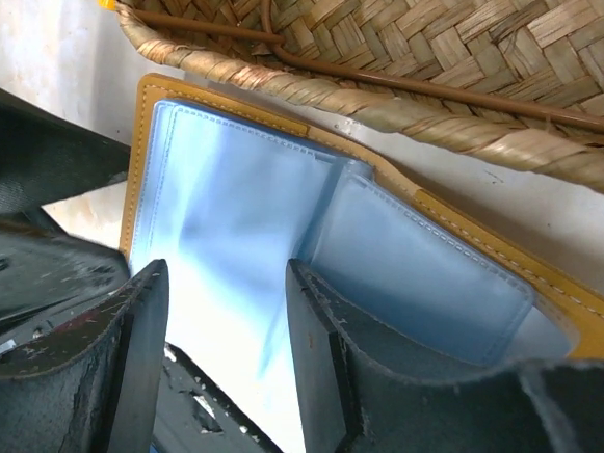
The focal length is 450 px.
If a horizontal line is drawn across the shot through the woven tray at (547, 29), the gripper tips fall below it.
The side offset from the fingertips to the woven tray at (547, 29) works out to 72 mm to the right.
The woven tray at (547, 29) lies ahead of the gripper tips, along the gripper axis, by 13 mm.
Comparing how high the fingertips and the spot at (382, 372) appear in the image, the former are higher.
